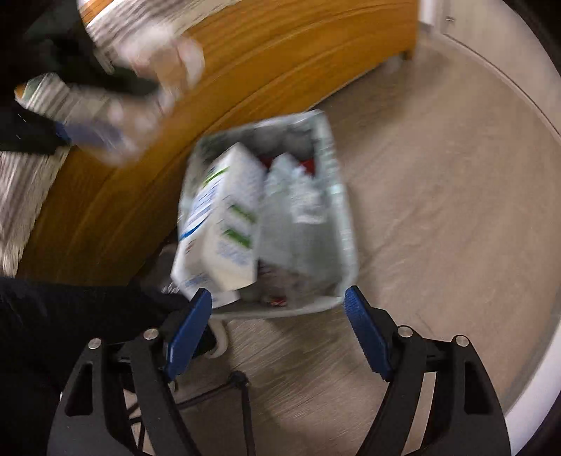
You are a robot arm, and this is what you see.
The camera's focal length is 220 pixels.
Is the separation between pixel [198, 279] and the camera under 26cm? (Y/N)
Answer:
Y.
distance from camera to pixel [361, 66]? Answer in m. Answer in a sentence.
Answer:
In this image, the depth of pixel [361, 66] is roughly 0.418m.
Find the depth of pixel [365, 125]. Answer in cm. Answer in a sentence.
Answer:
The depth of pixel [365, 125] is 46.1cm.
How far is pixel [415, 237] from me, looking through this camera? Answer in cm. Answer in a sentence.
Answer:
Pixel [415, 237] appears at a camera distance of 36.9cm.
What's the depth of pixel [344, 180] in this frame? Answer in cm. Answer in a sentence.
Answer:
From the lens, pixel [344, 180] is about 43.8cm away.
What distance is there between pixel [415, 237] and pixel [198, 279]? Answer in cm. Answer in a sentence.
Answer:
A straight line from pixel [415, 237] to pixel [198, 279] would be 39.3cm long.
